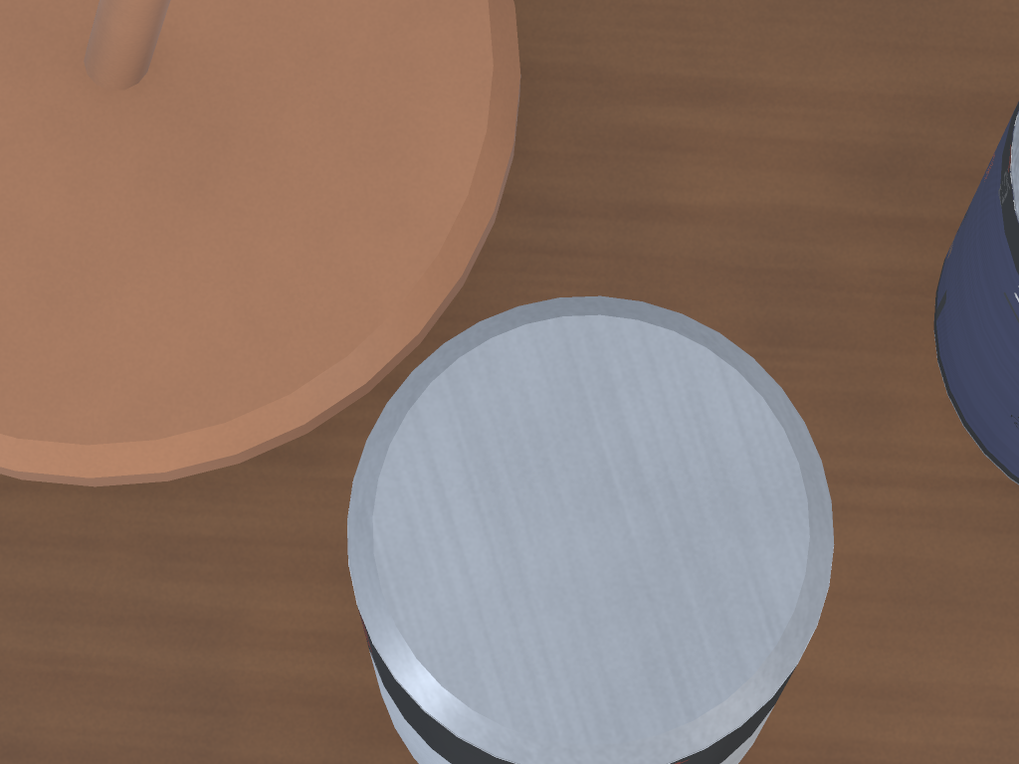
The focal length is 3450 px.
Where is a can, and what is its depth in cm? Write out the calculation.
Pixel: (587, 541)
Edge pixels: (347, 530), (832, 530)
Size in the image = 832 - 347 = 485 px
True size ≈ 7.3 cm
Depth = focal length × true size / size in the image = 3450 × 7.3 / 485 = 51.9 cm
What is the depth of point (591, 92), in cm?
65.1
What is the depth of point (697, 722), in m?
0.514
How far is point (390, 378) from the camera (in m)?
0.638
